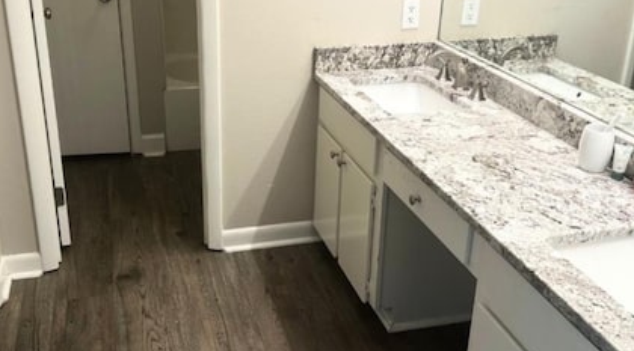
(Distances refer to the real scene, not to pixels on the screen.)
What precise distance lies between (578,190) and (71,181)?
267 centimetres

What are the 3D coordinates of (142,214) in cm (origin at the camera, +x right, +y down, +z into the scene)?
(-85, 19, 323)

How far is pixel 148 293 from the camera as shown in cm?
265

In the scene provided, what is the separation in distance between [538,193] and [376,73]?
1.15 m

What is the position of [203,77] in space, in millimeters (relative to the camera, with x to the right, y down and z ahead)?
(-454, -390, 2624)

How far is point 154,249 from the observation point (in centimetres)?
295

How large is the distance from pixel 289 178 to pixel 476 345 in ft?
4.59

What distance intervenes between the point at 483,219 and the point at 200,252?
1639 mm

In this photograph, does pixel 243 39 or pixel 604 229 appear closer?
pixel 604 229

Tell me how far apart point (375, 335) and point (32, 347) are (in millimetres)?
1217

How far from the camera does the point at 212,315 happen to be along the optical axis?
2.54m

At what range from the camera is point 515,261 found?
1447 mm

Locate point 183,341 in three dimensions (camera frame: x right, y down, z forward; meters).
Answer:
(-0.48, 0.59, 2.40)

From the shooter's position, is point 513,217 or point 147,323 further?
point 147,323

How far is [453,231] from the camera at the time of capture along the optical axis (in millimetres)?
1770

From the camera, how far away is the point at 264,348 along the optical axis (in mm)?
2375

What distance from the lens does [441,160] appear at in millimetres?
1937

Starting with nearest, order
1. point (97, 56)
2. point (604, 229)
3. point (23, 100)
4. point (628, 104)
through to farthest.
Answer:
point (604, 229), point (628, 104), point (23, 100), point (97, 56)

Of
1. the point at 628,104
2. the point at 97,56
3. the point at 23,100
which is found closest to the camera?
the point at 628,104

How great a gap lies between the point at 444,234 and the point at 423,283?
2.14 ft

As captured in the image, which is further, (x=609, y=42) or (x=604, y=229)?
(x=609, y=42)

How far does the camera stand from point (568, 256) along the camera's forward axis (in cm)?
158

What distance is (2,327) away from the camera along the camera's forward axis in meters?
2.42
